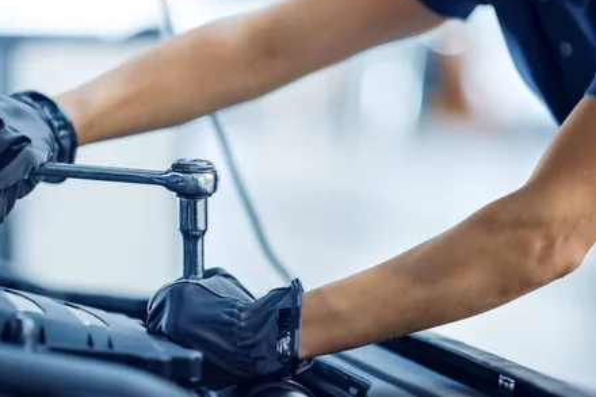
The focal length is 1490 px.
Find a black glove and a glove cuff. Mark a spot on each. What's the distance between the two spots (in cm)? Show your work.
Black glove: pixel (232, 327), depth ~ 121.3 cm
Glove cuff: pixel (290, 328), depth ~ 121.5 cm
Offset across the image ~ 4.7 cm
Depth offset = 121.5 - 121.3 = 0.2 cm
Total distance = sqrt(offset across the image**2 + depth offset**2) = sqrt(4.7**2 + 0.2**2) = 4.7 cm
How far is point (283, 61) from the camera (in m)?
1.682
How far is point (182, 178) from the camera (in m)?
1.220
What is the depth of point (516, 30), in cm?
163.9
